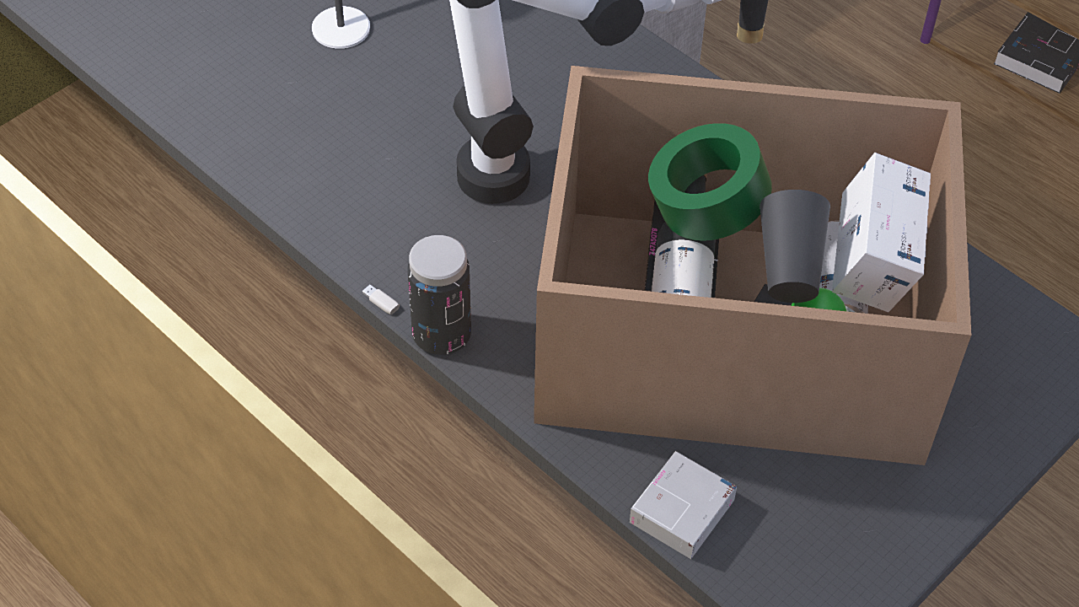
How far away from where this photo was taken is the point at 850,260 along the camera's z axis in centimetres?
165.4

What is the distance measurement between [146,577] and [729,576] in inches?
32.35

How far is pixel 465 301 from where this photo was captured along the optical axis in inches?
69.09

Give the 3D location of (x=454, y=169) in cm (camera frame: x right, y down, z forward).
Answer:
(-9.8, -15.5, 197.3)

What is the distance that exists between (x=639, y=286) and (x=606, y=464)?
0.762 feet

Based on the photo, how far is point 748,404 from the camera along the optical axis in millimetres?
1685

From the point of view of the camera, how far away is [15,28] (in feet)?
9.920

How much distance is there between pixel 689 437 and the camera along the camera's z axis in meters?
1.744

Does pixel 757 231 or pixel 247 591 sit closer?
pixel 247 591

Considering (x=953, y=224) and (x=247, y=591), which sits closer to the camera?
(x=953, y=224)

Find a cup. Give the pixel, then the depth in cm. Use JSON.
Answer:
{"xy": [794, 243], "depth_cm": 164.2}

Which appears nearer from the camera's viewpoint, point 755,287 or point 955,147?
point 955,147

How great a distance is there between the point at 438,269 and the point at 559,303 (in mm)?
171

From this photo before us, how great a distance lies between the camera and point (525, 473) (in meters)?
2.690

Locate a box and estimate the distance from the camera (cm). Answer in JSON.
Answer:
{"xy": [683, 504], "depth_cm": 166.7}

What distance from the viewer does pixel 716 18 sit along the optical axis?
3.343m

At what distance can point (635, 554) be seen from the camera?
102.50 inches

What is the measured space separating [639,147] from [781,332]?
333 mm

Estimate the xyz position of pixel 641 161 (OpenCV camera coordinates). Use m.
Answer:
(0.110, -0.154, 1.849)
